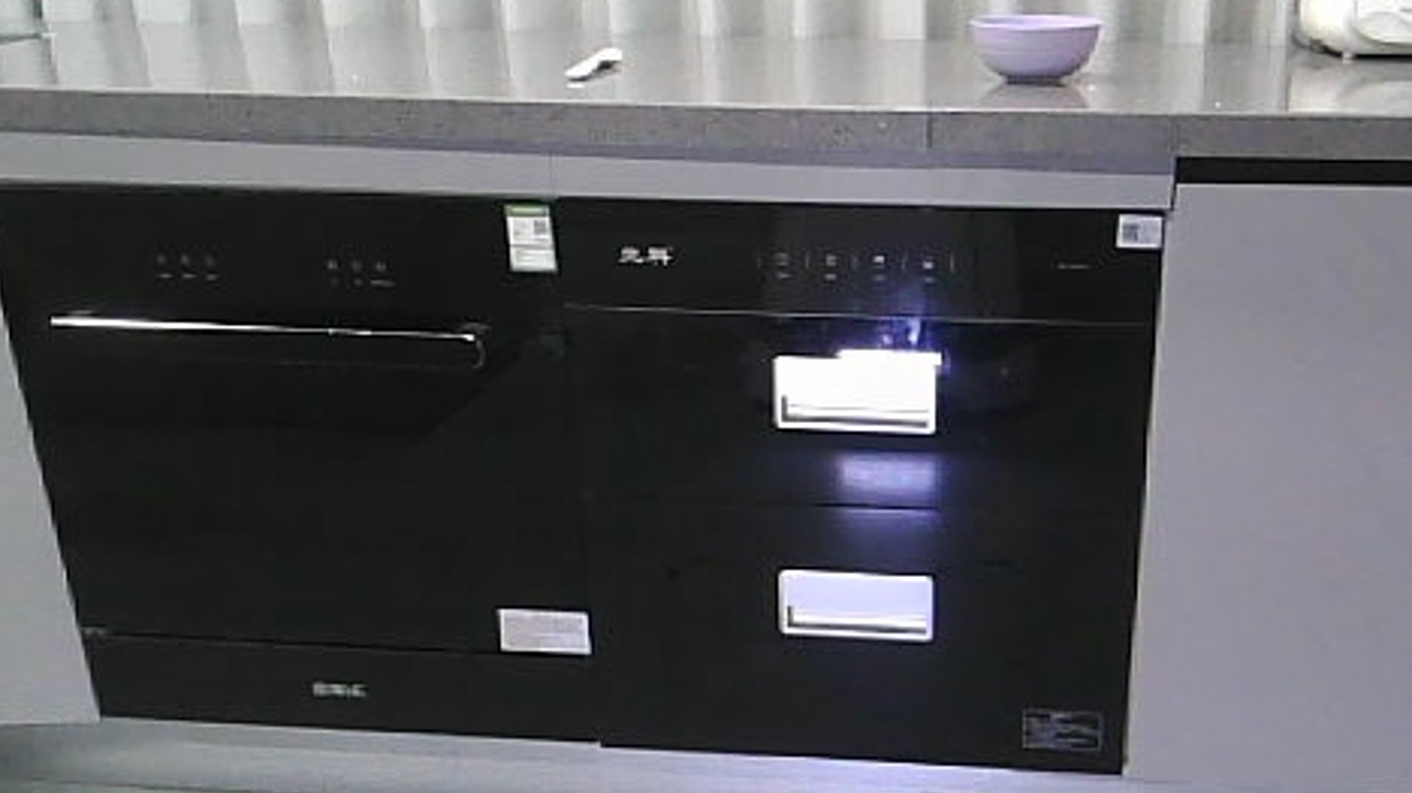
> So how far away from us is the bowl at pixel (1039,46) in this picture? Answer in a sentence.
It's roughly 4.9 feet from the lens.
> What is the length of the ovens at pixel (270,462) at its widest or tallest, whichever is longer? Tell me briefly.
around 3.8 feet
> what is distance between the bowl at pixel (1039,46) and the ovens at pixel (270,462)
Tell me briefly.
Just about 3.0 feet.
